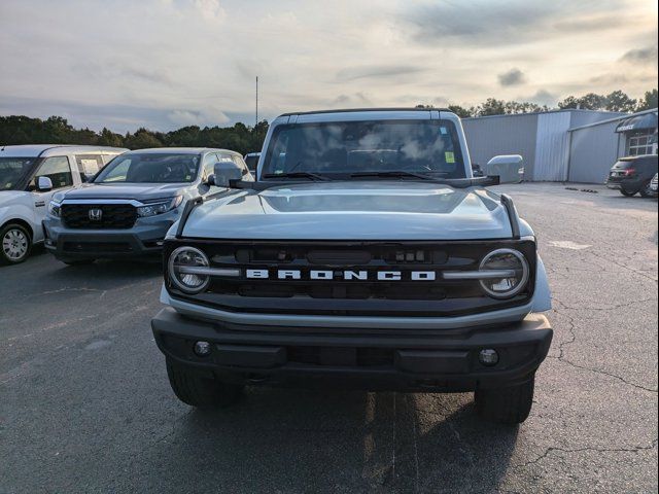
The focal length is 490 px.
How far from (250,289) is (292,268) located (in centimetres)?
27

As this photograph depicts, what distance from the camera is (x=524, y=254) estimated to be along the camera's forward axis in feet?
7.55

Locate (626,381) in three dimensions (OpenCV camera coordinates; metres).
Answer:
(2.11, 0.95, 3.49)

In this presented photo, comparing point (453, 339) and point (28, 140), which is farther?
point (28, 140)

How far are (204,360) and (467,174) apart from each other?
8.14ft

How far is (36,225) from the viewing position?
27.3ft

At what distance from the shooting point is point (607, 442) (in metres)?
2.77

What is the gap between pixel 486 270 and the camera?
230 cm

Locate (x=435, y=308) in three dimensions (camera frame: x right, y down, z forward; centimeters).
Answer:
(49, 28, 228)

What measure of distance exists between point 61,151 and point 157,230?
12.6 ft

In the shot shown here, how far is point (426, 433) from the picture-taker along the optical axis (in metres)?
2.89

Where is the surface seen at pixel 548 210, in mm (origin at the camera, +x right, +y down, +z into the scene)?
(6472, -1081, 14586)

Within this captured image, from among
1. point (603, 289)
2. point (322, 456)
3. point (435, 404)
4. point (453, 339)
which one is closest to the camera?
point (453, 339)

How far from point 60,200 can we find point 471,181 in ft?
19.3

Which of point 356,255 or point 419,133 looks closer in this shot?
point 356,255

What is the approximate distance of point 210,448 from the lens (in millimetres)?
2801

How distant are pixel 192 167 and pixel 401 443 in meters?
6.56

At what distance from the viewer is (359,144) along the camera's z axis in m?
4.07

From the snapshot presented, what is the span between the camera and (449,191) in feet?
10.6

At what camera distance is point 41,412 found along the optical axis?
3.27 metres

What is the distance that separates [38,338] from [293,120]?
313 centimetres

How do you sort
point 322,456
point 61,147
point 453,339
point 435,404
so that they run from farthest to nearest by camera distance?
point 61,147 → point 435,404 → point 322,456 → point 453,339

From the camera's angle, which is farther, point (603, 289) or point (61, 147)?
point (61, 147)
